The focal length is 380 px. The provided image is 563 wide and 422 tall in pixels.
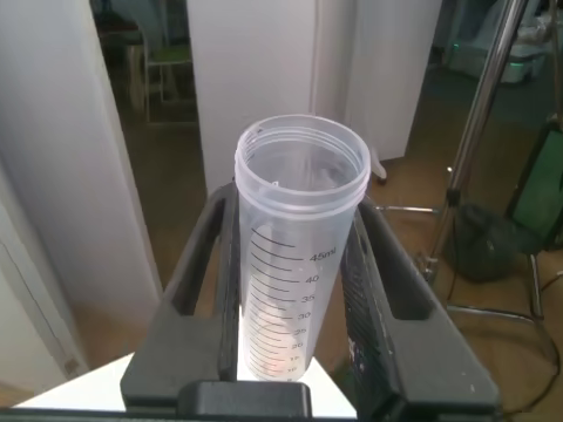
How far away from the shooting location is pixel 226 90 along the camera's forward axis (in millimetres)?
1199

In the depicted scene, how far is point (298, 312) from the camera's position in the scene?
0.419 feet

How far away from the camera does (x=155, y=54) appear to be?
2.274 m

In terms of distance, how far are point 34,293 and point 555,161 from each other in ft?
5.358

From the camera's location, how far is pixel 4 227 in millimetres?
665

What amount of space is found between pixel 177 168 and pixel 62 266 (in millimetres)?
993

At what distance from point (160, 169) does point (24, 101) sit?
121.7 cm

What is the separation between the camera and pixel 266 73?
1206mm

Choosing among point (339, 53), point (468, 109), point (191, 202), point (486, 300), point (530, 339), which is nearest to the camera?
point (530, 339)

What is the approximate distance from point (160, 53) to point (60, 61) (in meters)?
1.776

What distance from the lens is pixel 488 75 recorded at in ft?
2.403

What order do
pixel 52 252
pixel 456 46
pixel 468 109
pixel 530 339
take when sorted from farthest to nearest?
pixel 456 46
pixel 468 109
pixel 530 339
pixel 52 252

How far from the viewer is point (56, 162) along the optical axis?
818 millimetres

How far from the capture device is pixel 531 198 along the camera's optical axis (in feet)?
4.912

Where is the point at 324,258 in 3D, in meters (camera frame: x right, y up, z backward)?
(0.012, -0.014, -0.113)

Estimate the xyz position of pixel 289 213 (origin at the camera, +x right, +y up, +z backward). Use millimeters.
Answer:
(2, -1, -100)

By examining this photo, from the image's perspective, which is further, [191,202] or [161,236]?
[191,202]

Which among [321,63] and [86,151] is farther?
[321,63]

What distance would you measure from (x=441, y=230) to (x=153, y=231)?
3.652 ft

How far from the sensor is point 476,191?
1.852 metres

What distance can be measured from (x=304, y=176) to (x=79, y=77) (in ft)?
2.462

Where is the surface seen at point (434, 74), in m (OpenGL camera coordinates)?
(1.200, 1.075, -3.081)

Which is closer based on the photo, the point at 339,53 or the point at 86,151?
the point at 86,151
